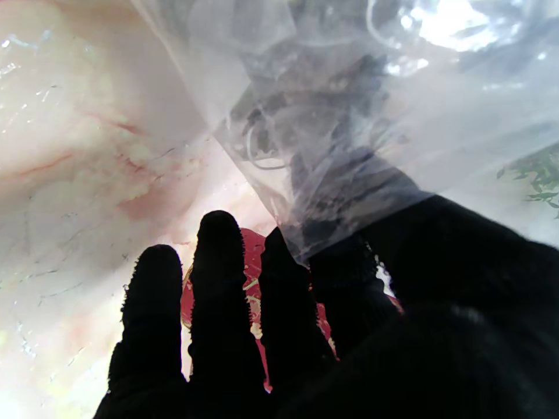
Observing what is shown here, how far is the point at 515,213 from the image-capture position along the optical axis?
1.746 ft

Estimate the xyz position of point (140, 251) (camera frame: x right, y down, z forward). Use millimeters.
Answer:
(-94, 29, 218)

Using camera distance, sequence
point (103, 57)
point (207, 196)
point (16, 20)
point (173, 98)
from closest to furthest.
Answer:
point (16, 20) → point (103, 57) → point (173, 98) → point (207, 196)

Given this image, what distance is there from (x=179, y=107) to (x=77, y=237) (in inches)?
3.86

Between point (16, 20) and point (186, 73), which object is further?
point (186, 73)

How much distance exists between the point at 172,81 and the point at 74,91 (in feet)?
0.187

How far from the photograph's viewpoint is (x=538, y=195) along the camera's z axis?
1.783 feet

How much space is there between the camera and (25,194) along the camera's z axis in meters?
0.153

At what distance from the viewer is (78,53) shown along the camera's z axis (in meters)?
0.151

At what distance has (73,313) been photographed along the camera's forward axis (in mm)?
193

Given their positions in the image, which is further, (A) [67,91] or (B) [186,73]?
(B) [186,73]

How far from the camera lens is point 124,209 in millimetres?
198

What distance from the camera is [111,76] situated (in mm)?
166

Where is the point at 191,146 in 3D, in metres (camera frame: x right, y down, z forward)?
(-0.062, -0.044, 0.223)

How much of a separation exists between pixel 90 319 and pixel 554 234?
61.3 cm

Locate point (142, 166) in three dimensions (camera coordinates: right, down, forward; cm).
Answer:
(-8.5, -2.7, 19.8)

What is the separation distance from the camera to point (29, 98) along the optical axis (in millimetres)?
142

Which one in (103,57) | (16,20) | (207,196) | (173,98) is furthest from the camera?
(207,196)

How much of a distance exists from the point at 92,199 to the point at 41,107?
53 mm

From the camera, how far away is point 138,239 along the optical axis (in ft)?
0.698

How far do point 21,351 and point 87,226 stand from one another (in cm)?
7.6

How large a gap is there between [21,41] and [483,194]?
0.665m
